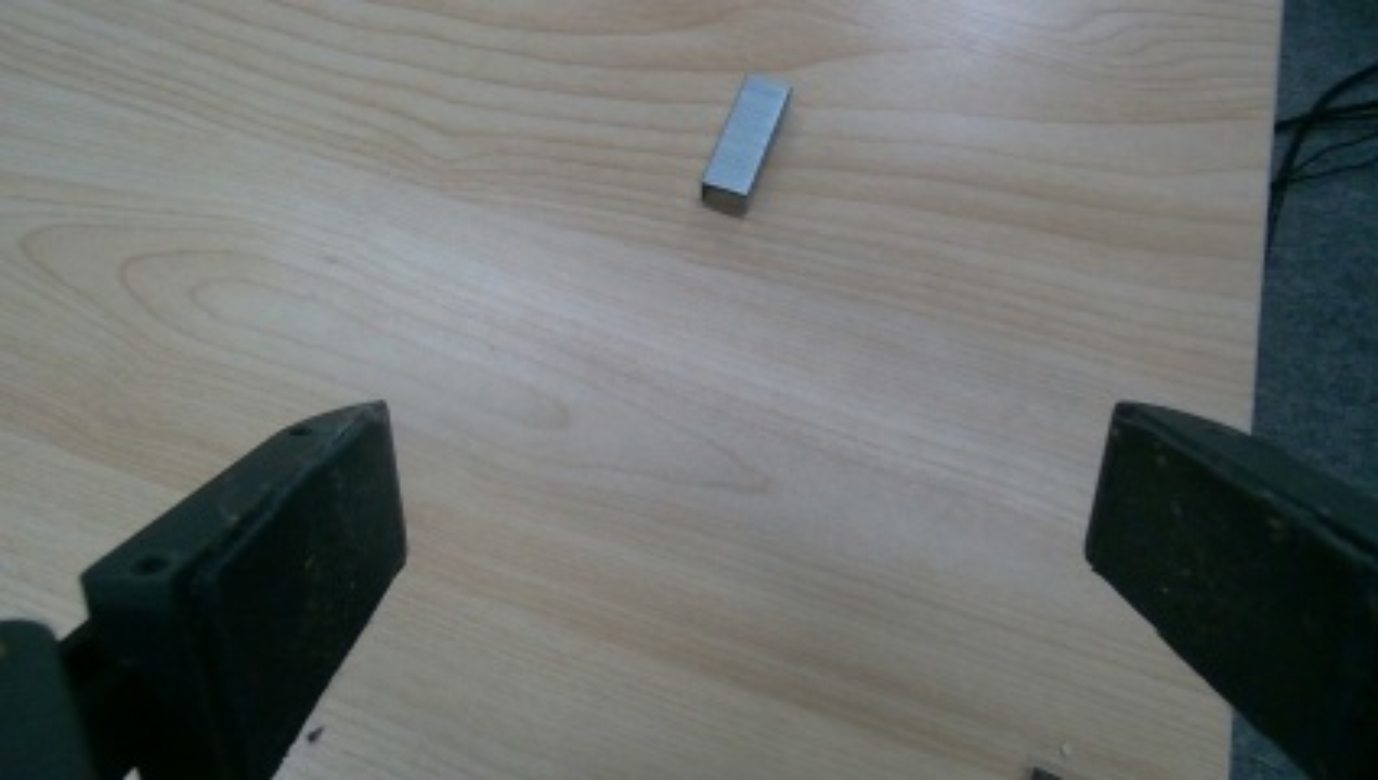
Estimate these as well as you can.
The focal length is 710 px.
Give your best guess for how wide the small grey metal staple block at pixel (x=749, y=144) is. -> Around 13 millimeters
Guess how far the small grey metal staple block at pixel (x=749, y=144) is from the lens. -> Around 177 millimeters
